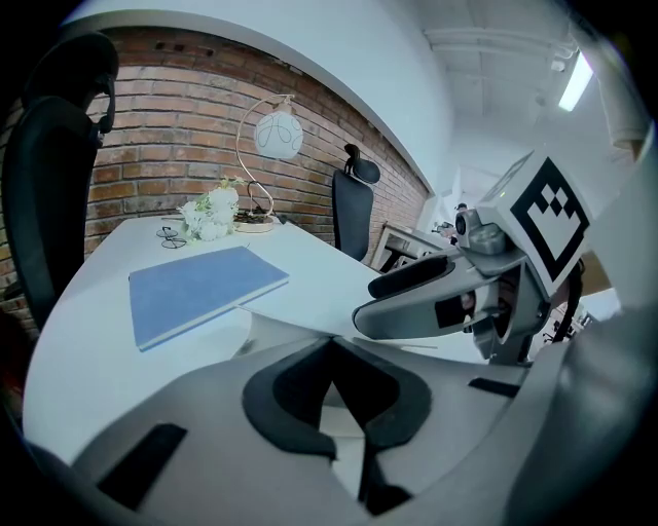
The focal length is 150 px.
- relative depth the surface at [444, 159] wrt the surface at [364, 201]: 0.96 m.
- nearer to lens (the surface at [360, 170] / the surface at [400, 172]): The surface at [360, 170].
- the surface at [418, 159] depth (from camera): 1.26 m.
- direct distance the surface at [413, 203]–the surface at [444, 159]: 1.02 m.
- distance between the surface at [360, 170] and the surface at [443, 177]: 2.39 m.
- Euclidean the surface at [400, 172]–the surface at [364, 201]: 0.86 m.
- sensor-to-surface at [443, 177] distance: 2.08 m.
- the surface at [413, 203] z distance from camera: 1.99 m.
